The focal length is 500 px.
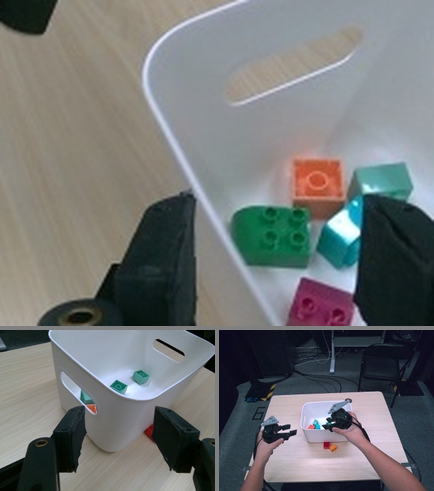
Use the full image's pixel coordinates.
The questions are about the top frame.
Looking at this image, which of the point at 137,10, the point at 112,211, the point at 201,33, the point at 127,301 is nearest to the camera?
the point at 127,301

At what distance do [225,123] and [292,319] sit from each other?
0.360 ft

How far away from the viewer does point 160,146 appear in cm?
36.3

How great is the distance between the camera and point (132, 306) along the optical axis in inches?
2.72

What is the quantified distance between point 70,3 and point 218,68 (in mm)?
276

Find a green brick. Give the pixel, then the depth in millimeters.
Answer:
[273,234], 289 millimeters

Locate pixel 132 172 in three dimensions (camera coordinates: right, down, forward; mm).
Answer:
(-58, 7, 351)

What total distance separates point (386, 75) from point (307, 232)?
0.342ft

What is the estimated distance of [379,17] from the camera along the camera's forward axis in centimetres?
26.5

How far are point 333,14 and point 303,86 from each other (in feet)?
0.15

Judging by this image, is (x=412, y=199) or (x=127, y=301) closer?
(x=127, y=301)

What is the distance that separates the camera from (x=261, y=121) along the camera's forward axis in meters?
0.28

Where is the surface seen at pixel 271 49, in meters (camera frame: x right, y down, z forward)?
(0.027, -0.054, 0.247)

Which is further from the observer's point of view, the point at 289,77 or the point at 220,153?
the point at 289,77

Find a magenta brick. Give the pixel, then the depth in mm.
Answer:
(324, 311), 255 mm

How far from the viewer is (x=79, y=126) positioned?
377mm

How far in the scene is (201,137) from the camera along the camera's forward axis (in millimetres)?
266

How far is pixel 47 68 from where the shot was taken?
16.27 inches

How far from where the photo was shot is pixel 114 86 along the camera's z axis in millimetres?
399
